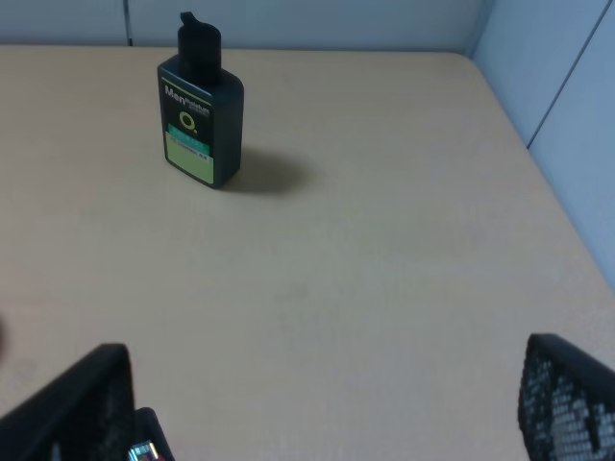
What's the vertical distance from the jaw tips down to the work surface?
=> 10.4in.
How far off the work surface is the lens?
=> 14.7in.
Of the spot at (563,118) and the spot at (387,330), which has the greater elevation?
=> The spot at (563,118).
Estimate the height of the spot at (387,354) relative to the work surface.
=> 0.0in.
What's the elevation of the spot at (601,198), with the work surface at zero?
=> 1.3in.
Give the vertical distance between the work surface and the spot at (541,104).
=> 1.3in.
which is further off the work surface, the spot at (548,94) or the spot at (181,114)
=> The spot at (181,114).
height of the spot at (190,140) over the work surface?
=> 2.0in.
